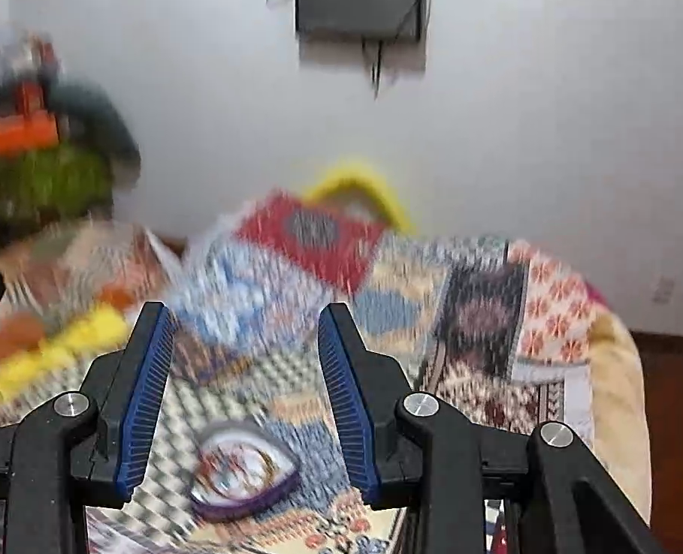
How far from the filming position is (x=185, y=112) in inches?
62.22

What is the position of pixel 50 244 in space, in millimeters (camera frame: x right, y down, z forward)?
(-799, -70, 1105)

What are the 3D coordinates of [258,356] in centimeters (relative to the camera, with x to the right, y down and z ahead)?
(-10.9, 10.8, 61.3)

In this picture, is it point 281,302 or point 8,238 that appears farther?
point 8,238

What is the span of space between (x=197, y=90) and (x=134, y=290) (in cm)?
86.8

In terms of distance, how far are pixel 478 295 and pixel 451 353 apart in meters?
0.17

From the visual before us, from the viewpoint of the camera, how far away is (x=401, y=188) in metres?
1.53

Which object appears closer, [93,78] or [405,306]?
[405,306]

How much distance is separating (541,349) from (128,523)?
2.006 ft

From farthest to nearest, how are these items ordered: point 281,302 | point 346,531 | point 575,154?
point 575,154 > point 281,302 > point 346,531

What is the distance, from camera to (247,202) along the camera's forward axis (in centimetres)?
169.7

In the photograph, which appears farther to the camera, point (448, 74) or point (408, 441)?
point (448, 74)

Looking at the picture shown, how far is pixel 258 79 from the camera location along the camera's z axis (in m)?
1.46

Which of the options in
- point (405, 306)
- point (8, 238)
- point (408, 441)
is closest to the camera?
point (408, 441)

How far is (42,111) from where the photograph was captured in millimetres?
1296

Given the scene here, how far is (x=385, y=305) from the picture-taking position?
0.78 m

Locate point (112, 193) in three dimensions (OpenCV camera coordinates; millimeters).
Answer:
(-994, -352, 1824)

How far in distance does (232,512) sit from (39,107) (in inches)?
60.72

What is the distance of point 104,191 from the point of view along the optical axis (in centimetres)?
173.8

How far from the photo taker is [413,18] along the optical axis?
1.19 meters

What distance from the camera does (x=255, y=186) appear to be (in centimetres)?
165.8

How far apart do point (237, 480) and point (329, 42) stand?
1345mm

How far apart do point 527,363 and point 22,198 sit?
1.66 metres
